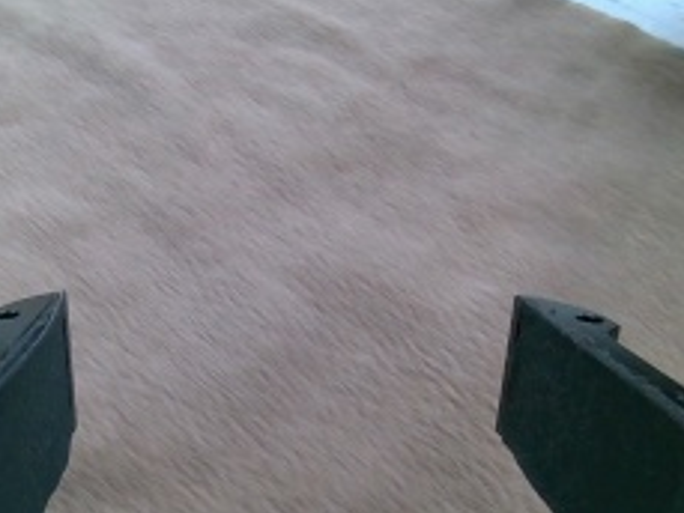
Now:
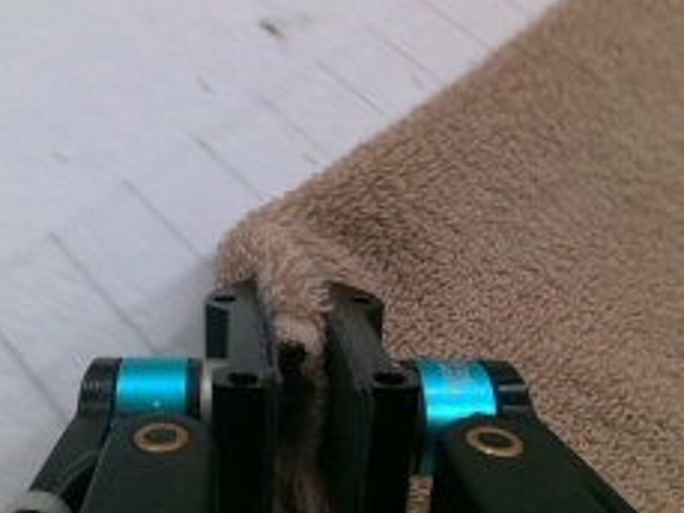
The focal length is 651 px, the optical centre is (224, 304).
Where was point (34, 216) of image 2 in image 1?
out of view
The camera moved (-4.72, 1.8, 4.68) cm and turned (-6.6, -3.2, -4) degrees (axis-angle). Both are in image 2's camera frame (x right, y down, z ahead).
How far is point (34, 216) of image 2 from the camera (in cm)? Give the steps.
In image 1: out of view, so can't triangulate
Depth: about 13.2 cm
